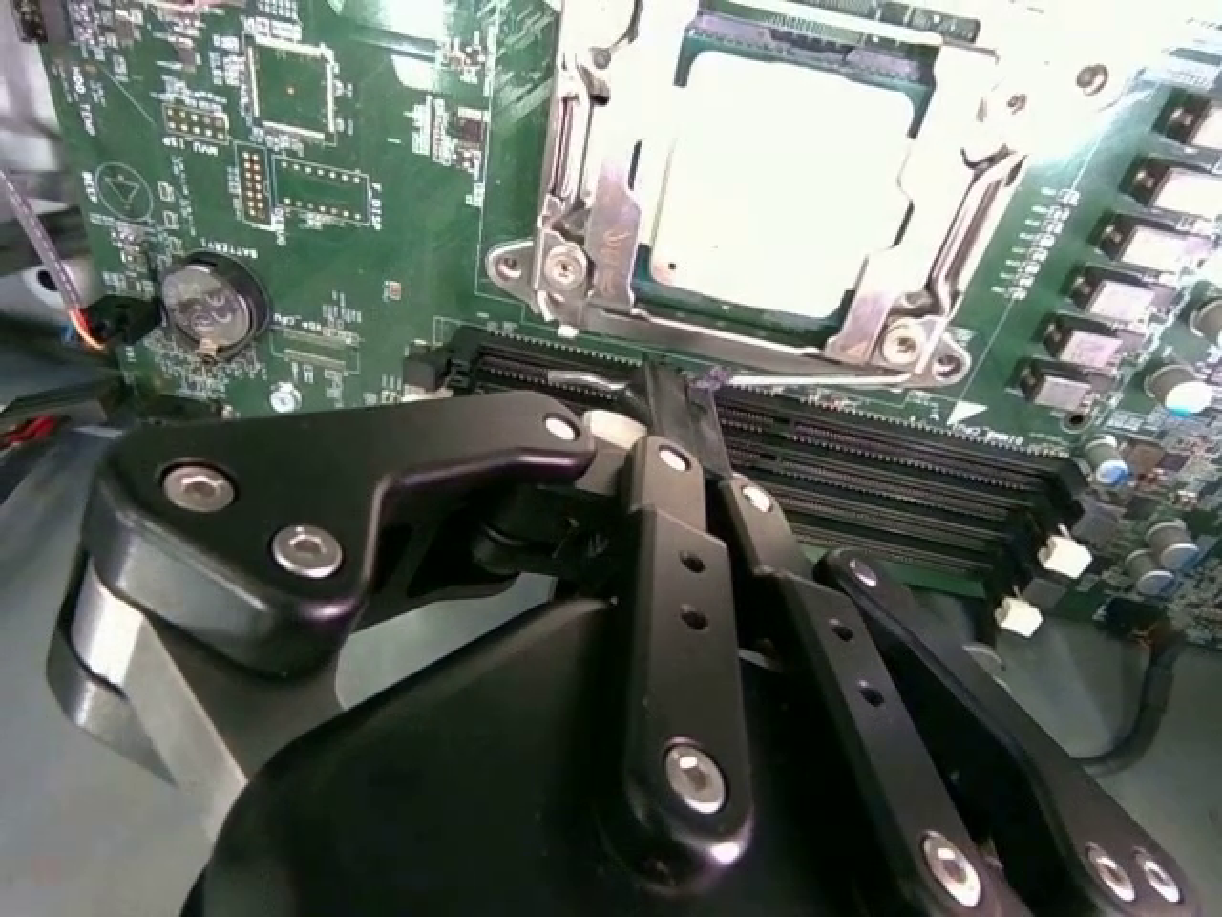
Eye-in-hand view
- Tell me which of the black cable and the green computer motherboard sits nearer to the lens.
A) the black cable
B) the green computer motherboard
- B) the green computer motherboard
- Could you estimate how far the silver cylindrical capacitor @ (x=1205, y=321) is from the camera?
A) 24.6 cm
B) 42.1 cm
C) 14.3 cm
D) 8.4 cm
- C) 14.3 cm
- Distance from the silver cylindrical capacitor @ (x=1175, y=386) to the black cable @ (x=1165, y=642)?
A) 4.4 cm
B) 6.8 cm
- B) 6.8 cm
